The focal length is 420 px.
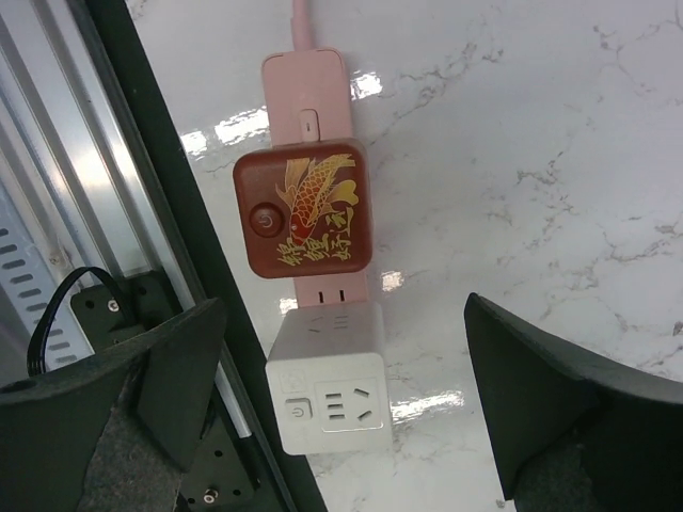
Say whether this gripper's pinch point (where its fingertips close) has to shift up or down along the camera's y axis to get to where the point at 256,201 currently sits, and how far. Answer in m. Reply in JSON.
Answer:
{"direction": "up", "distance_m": 0.042}

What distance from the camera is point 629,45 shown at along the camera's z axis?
22.8 centimetres

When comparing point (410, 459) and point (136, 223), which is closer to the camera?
point (136, 223)

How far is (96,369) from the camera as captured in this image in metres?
0.086

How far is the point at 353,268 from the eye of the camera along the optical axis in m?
0.185

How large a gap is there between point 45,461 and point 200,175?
0.222 m

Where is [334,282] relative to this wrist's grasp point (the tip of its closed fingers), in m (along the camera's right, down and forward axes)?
(-0.006, -0.004, 0.098)

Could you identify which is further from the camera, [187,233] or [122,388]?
[187,233]

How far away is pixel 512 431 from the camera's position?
107 millimetres

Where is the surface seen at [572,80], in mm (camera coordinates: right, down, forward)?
(128, -101, 235)

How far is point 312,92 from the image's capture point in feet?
0.713

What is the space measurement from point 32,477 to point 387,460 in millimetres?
303

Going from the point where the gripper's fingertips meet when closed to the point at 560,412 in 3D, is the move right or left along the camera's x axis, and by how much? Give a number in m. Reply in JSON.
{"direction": "right", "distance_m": 0.045}

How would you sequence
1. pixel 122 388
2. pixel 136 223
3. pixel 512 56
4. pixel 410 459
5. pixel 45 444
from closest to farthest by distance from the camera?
1. pixel 45 444
2. pixel 122 388
3. pixel 512 56
4. pixel 136 223
5. pixel 410 459

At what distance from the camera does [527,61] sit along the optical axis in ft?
0.765

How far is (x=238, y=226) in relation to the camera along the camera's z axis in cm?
27.2

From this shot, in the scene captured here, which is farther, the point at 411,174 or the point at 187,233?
the point at 187,233

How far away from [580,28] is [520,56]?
0.034m

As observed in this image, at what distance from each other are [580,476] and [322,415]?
0.494 feet

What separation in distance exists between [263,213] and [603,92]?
8.09 inches

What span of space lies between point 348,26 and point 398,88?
4.4 cm

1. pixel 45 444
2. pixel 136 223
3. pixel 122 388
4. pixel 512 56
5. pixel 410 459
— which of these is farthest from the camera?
pixel 410 459

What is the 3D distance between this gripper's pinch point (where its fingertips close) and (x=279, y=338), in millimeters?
85

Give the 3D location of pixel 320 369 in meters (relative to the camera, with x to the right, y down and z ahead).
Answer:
(-0.013, 0.054, 0.203)

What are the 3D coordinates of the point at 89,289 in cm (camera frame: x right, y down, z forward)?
(-17.6, 2.2, 28.3)

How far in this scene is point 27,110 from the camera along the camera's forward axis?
9.95 inches

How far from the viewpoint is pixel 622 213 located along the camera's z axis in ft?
0.842
